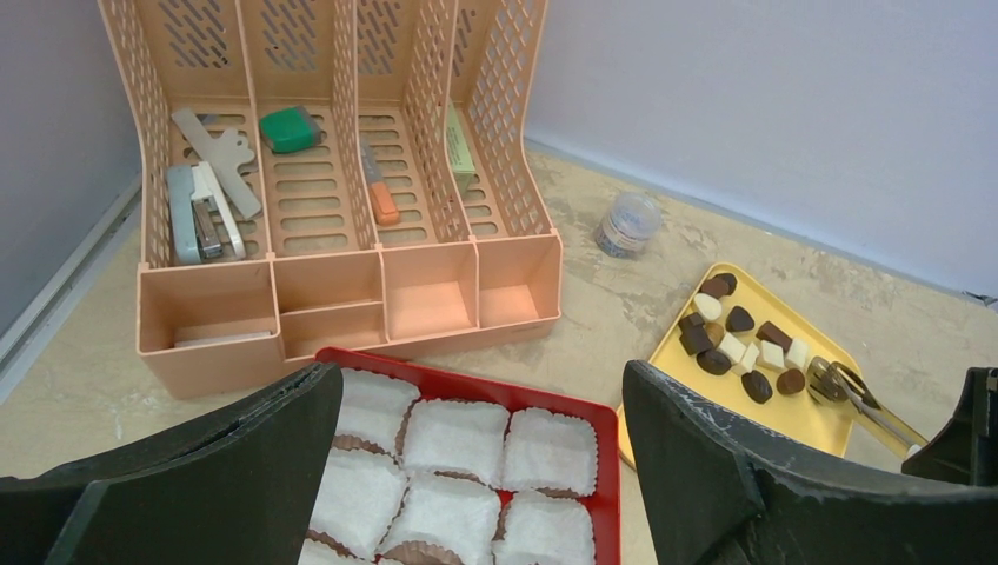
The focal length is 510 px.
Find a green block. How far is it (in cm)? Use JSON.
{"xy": [288, 128], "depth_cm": 51.7}
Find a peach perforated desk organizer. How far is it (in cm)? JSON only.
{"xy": [438, 283], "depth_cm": 47.2}
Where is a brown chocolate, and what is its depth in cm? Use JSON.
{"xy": [757, 387], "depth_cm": 53.7}
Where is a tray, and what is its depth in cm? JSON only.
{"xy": [787, 414], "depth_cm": 54.2}
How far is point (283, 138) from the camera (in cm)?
51.1
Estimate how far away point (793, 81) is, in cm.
55.9
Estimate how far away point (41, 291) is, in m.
0.415
